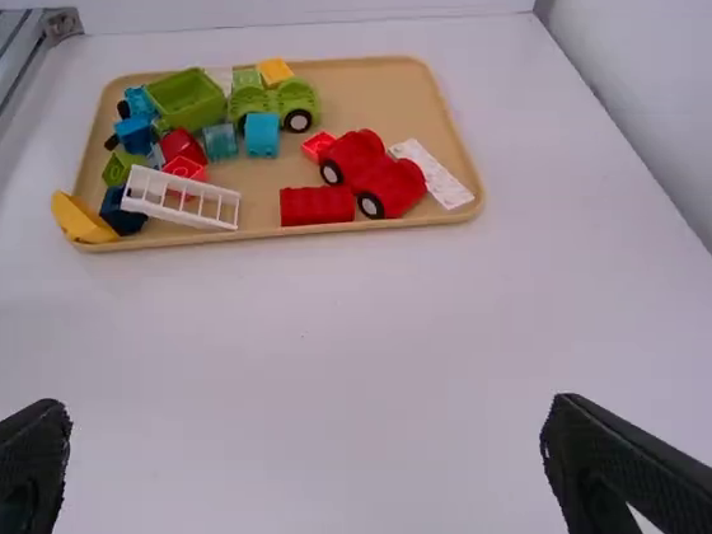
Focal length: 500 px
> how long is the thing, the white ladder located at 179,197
0.098 meters
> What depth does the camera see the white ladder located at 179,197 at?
0.441 meters
